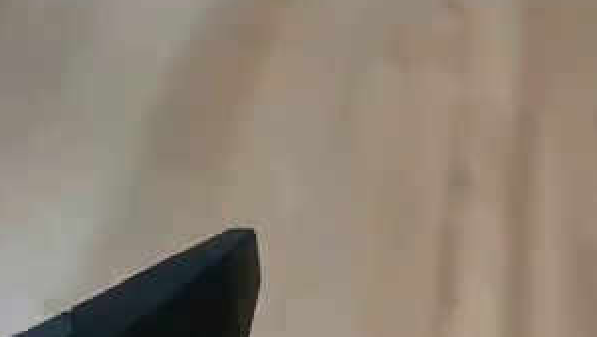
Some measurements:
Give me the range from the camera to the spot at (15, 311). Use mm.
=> 300 millimeters
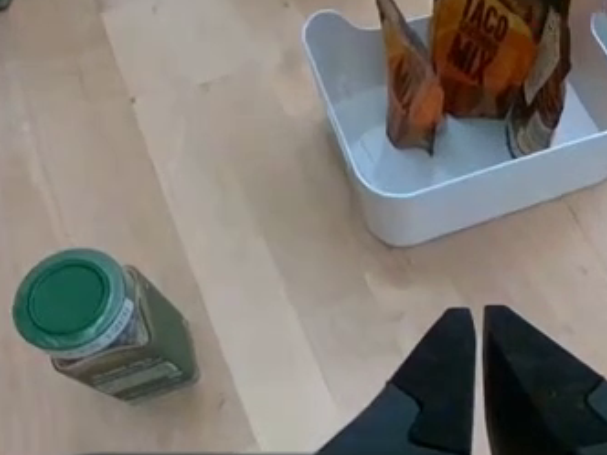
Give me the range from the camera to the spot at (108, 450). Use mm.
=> 343 millimeters
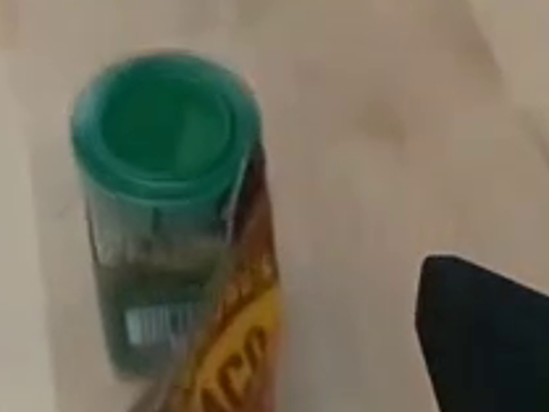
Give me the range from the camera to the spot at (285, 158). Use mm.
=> 322 millimeters
